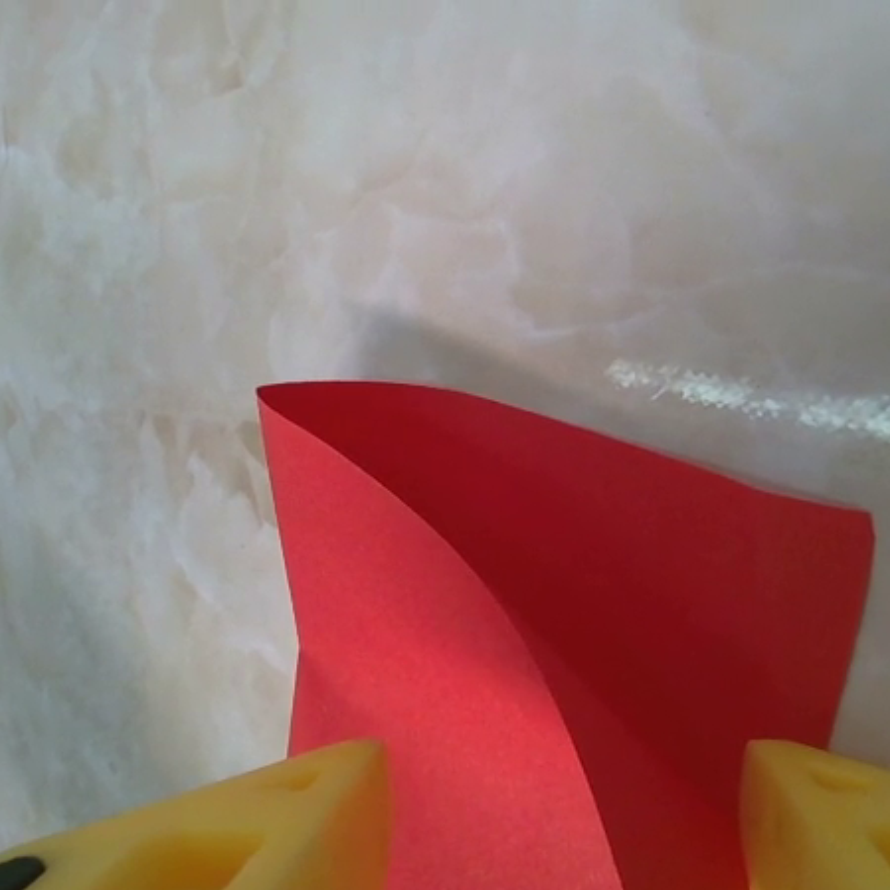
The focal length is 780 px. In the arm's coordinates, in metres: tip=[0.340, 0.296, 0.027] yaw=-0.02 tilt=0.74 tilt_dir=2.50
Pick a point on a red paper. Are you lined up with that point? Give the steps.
Red paper: pixel (564, 614)
Spot straight below the gripper: (599, 758)
Gap right in the picture ~ -0.006 m
Gap up in the picture ~ 0.018 m
Picture right, in the arm's axes = (cos(yaw), sin(yaw)) = (cos(-0.02), sin(-0.02)) = (1.000, -0.020)
Picture up, in the arm's axes = (-sin(yaw), cos(yaw)) = (0.020, 1.000)
Move = gap right * picture right + gap up * picture up = -0.006 * (1.000, -0.020) + 0.018 * (0.020, 1.000) = (-0.006, 0.018) m
New position = tip + move = (0.340, 0.296) + (-0.006, 0.018) = (0.334, 0.314) m
Distance to move = sqrt((-0.006)**2 + 0.018**2) = 0.019 m
Lined up (within 0.02 m)? 0.019 < 0.02, so yes
